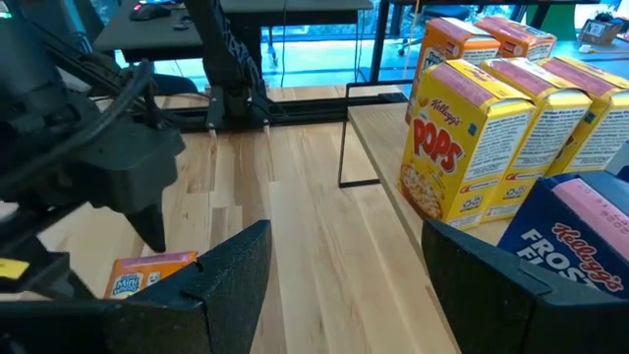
Depth estimate for the point at (57, 245), please.
Answer: 16.7 inches.
Depth estimate for the point at (359, 133), please.
Answer: 15.6 inches.
Depth estimate for the point at (287, 291), please.
Answer: 15.3 inches.
Depth estimate for the point at (214, 143), please.
Answer: 24.5 inches.
Depth estimate for the point at (394, 309), please.
Answer: 14.8 inches.
Depth estimate for the point at (185, 93), please.
Answer: 30.0 inches.
what's the real distance the point at (359, 133) to the point at (214, 143)
Answer: 13.4 inches.
What's the distance from my viewpoint to the point at (236, 51)?
Answer: 21.7 inches.
